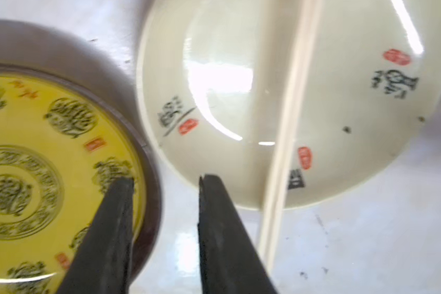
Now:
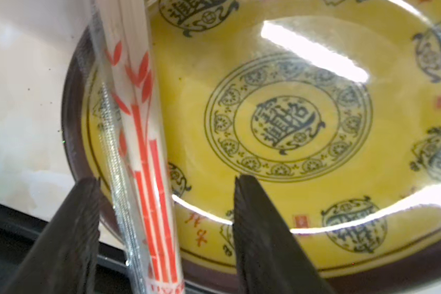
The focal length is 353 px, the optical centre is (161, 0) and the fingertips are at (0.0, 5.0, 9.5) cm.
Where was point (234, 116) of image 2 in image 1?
out of view
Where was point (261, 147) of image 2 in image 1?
[1, 216]
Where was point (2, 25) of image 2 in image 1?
out of view
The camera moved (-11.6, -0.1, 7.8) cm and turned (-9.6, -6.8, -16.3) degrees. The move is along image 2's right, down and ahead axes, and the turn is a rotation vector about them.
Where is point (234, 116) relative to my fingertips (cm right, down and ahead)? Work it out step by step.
In image 1: out of view, so can't triangulate
Depth ~ 12.1 cm
Right of the camera ~ 2.5 cm
Down from the camera ~ 3.8 cm
Offset = (right, down, depth) - fingertips = (2.5, 3.8, 12.1) - (0.0, 5.0, 9.5) = (2.5, -1.2, 2.6) cm
Between the fingers? no
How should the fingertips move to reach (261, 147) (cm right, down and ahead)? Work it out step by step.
In image 1: (1, 216)
Lens distortion: small
Corrected for the turn = (1, 216) rotated by (9.6, 6.8, 16.3) degrees = (19, 94)
Disparity in x = 19 - 261 = -242 px
Pixels from centre = 19 - 161 = -142 px
Depth = (focal length * move right - pixels from centre * move ahead) / disparity = (353 * (-11.6) - (-142) * 7.8) / (-242) = (-4094.8 - (-1107.6)) / (-242) = -2987.2 / (-242) = 12.3 cm
Right of the camera ~ 3.5 cm
Down from the camera ~ 4.8 cm
Offset = (right, down, depth) - fingertips = (3.5, 4.8, 12.3) - (0.0, 5.0, 9.5) = (3.5, -0.2, 2.8) cm
Between the fingers? no
